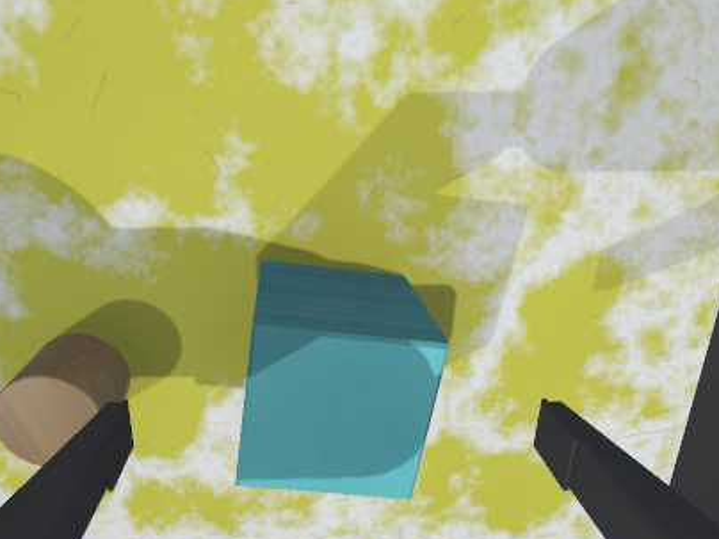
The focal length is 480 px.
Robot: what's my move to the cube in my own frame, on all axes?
Right by 1 millimetre / up by 13 millimetres / back by 1 millimetre.
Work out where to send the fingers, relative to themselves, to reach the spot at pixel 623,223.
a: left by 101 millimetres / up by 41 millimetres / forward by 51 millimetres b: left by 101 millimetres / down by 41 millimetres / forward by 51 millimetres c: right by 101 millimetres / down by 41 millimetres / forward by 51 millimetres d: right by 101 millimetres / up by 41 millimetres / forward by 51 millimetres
d: right by 101 millimetres / up by 41 millimetres / forward by 51 millimetres
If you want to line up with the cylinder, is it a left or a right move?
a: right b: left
b: left
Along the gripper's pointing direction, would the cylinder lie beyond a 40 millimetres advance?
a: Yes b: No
b: No
